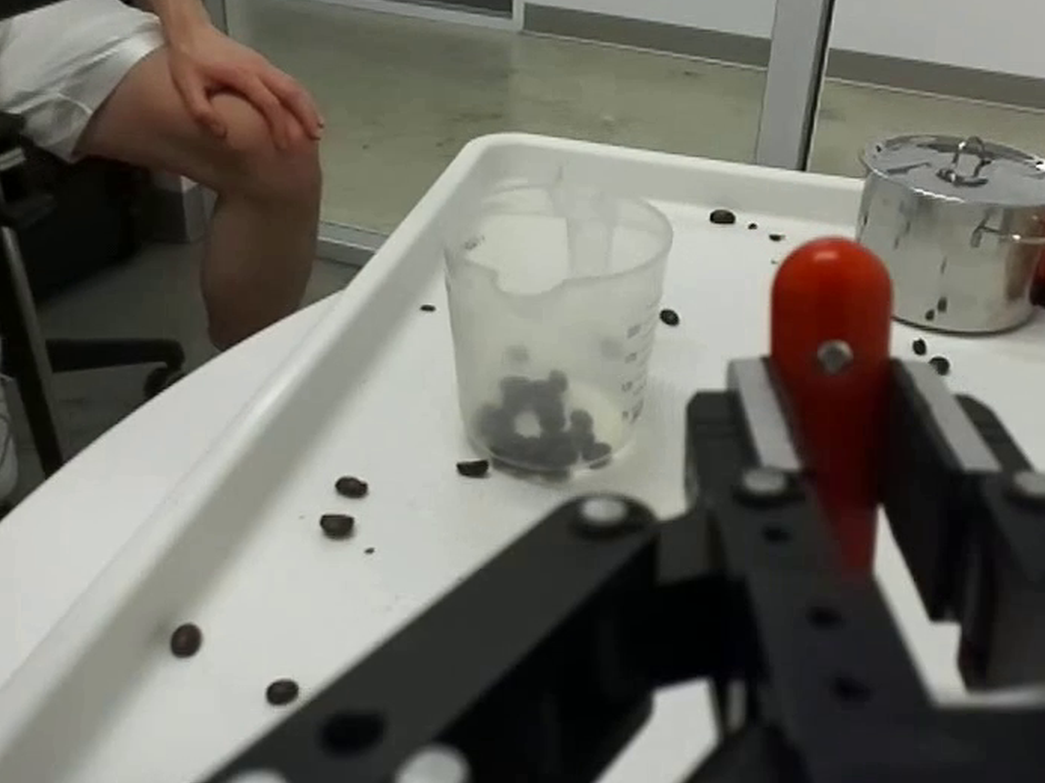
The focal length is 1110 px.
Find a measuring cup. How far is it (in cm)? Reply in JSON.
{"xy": [546, 380], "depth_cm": 37.1}
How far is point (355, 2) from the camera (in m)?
3.31
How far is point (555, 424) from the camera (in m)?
0.38
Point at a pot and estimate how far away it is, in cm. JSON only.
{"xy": [962, 199], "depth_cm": 48.0}
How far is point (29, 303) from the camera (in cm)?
45.8
